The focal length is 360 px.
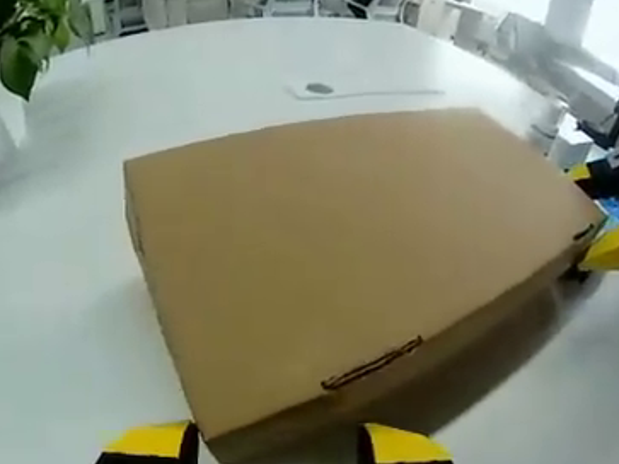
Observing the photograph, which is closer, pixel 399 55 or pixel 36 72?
pixel 36 72

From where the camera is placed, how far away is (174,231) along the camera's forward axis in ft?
0.468

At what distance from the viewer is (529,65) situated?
7.395 feet

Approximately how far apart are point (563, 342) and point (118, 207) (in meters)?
0.398

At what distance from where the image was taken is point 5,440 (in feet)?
0.427

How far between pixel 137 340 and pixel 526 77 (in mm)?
3066

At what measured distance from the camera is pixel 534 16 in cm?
309.7

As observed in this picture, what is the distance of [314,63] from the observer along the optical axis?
0.597m

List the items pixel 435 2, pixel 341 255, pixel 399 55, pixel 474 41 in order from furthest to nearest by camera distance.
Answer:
pixel 474 41
pixel 435 2
pixel 399 55
pixel 341 255

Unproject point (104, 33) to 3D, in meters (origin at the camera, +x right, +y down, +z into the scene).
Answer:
(-1.680, -1.746, 2.353)

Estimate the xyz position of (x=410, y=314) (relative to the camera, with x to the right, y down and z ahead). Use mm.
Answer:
(38, 30, 127)

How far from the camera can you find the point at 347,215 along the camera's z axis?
0.160 metres

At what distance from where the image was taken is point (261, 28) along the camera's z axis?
79.8 centimetres

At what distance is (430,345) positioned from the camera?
5.04 inches

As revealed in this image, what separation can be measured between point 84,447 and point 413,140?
0.275m

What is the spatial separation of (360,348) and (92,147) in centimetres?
38.4

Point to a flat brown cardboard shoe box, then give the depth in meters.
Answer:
[348,249], 0.146 meters

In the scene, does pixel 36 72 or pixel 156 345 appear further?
pixel 36 72
